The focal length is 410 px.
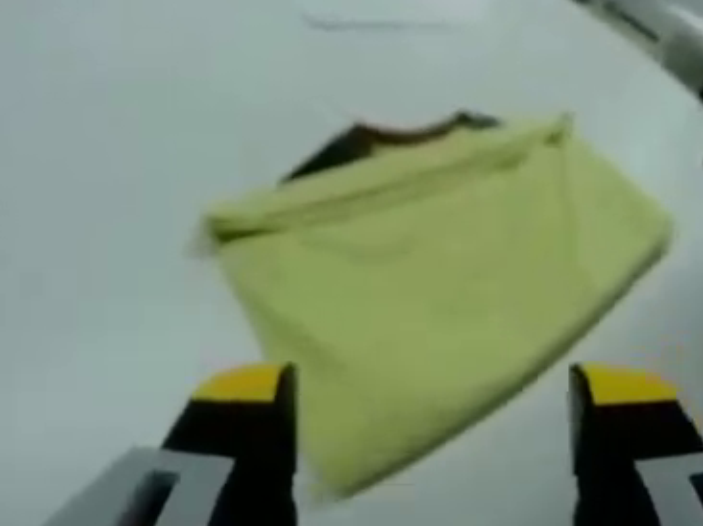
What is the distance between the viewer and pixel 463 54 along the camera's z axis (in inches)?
17.65

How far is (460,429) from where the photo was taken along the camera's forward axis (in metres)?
0.207

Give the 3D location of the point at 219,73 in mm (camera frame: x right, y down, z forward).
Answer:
(-134, -174, 351)

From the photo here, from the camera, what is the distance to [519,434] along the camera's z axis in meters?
0.209

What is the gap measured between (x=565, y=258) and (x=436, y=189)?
0.113 m

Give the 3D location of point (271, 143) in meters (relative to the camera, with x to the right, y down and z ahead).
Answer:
(-0.065, -0.092, 0.310)

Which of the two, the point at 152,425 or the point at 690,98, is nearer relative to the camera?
the point at 152,425

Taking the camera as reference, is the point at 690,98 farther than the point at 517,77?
Yes

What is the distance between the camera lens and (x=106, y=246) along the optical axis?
237 mm

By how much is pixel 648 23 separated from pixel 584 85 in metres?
4.599

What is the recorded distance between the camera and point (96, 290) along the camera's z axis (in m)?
0.220

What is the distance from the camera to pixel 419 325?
0.236m

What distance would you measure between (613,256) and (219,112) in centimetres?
35.4

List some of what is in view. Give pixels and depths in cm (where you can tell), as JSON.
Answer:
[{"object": "yellow-green garment", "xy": [435, 275], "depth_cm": 25.6}, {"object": "white table", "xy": [31, 189]}]

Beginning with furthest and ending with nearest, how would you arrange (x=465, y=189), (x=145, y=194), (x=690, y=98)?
(x=690, y=98), (x=465, y=189), (x=145, y=194)

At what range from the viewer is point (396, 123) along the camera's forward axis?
34.7 centimetres

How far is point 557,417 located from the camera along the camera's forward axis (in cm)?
21.5

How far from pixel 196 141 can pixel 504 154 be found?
0.852 ft
